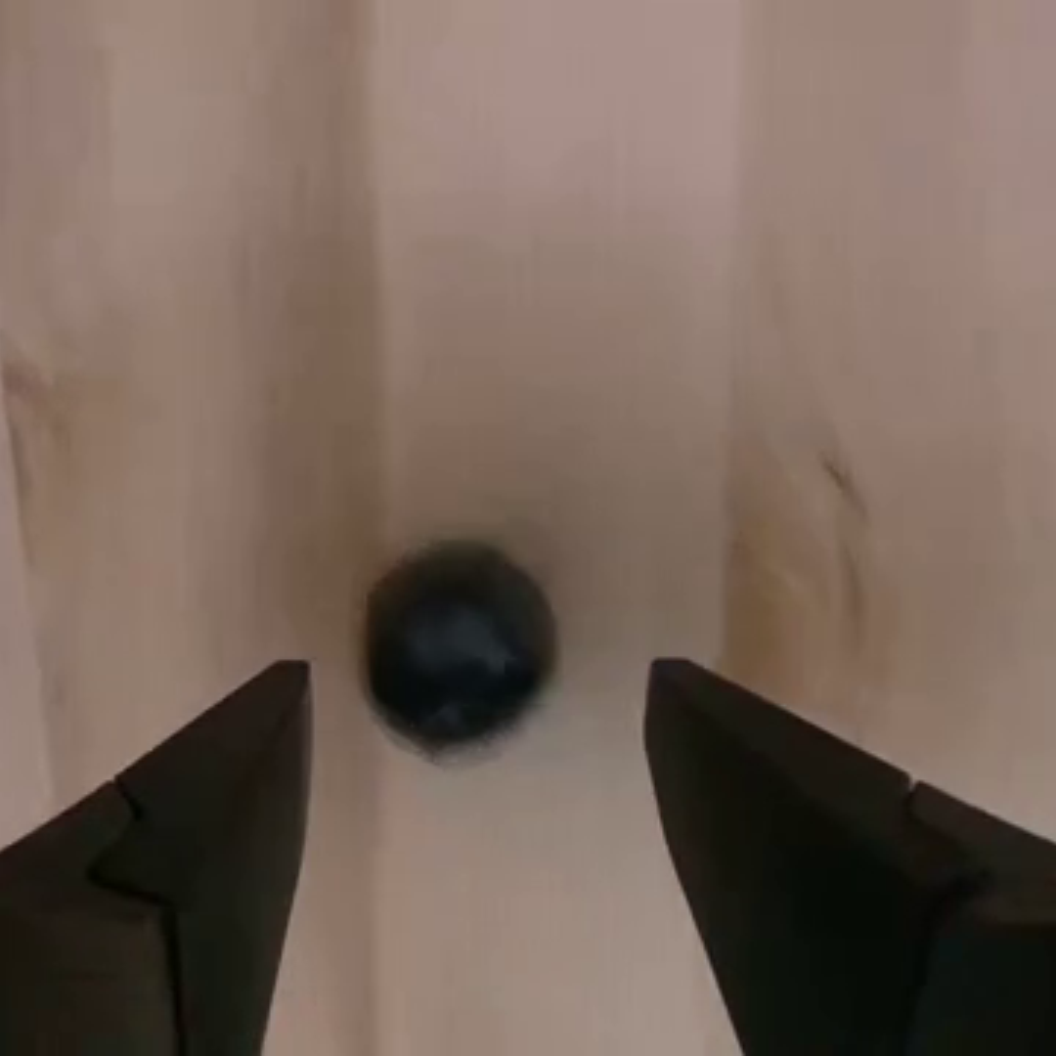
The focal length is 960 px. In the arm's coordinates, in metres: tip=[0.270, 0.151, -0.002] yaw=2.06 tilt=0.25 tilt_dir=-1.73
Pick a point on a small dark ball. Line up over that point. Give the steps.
Small dark ball: at (462, 646)
Going straight down, the gripper lands at: (498, 699)
Offset right in the picture ≈ -0.003 m
Offset up in the picture ≈ 0.009 m
Picture right, in the arm's axes = (cos(yaw), sin(yaw)) = (cos(2.06), sin(2.06)) = (-0.470, 0.883)
Picture up, in the arm's axes = (-sin(yaw), cos(yaw)) = (-0.883, -0.470)
Move = offset right × picture right + offset up × picture up = -0.003 × (-0.470, 0.883) + 0.009 × (-0.883, -0.470) = (-0.007, -0.007) m
New position = tip + move = (0.270, 0.151) + (-0.007, -0.007) = (0.263, 0.144) m
Distance to move = √((-0.007)² + (-0.007)²) = 0.010 m
Lined up already (within 0.02 m)? 0.010 < 0.02, so yes
